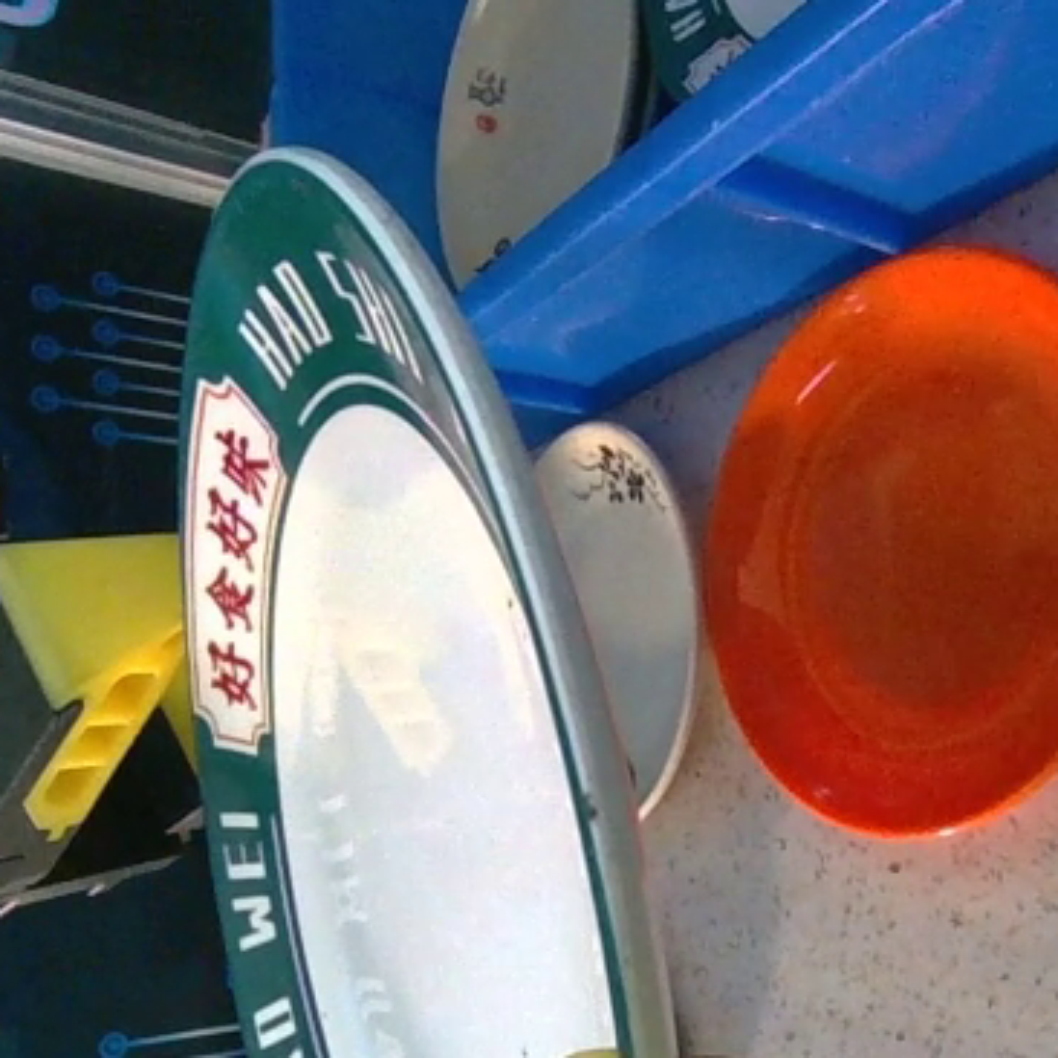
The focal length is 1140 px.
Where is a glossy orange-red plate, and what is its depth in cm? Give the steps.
Location: (935, 527)
Edges: (876, 834), (993, 253)
Size in the image = sqrt((993 - 876)^2 + (834 - 253)^2) = 593 px
Real size ≈ 14.6 cm
Depth = focal length * real size / size in the image = 1140 * 14.6 / 593 = 28.1 cm
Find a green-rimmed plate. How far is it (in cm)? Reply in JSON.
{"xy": [423, 810], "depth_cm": 16.6}
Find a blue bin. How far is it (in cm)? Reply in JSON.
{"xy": [877, 117], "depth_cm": 23.7}
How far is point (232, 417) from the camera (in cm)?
16.9
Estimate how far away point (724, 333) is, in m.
0.366
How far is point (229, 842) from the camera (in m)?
0.205
